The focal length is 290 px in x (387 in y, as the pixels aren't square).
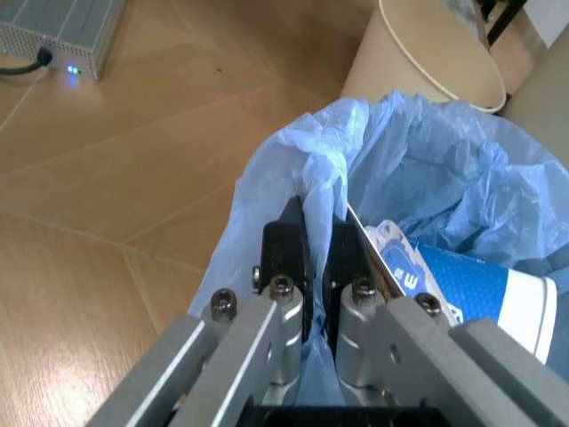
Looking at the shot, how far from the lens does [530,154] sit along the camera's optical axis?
0.181 m

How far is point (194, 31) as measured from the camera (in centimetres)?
64.3

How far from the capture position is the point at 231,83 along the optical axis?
0.617 m

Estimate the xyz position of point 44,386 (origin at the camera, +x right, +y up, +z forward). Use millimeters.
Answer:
(-270, -146, 323)

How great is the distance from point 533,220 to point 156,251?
423 mm

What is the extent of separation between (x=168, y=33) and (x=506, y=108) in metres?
0.632

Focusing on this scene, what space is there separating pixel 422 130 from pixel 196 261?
35.4 cm

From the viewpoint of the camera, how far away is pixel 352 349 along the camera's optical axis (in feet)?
0.274

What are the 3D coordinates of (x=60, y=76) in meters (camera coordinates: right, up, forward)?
(-0.379, 0.176, 0.485)

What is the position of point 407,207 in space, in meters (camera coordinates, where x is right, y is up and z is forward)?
(0.085, 0.003, 0.196)

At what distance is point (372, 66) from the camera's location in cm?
43.1

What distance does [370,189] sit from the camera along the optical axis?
0.608 ft

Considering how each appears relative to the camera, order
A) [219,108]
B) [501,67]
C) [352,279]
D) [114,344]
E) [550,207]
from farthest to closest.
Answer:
[501,67] > [219,108] > [114,344] > [550,207] > [352,279]

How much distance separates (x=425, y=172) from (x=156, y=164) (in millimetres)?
426

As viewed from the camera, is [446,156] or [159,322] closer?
[446,156]

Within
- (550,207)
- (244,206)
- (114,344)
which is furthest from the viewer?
(114,344)

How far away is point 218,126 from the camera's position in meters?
0.556

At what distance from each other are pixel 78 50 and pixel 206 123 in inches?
8.66

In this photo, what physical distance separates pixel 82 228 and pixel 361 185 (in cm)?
39.9

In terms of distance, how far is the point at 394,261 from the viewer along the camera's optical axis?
17.6 cm

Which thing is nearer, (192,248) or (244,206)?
(244,206)

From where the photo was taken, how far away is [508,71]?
121.4 cm

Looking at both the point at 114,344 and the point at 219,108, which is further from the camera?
the point at 219,108
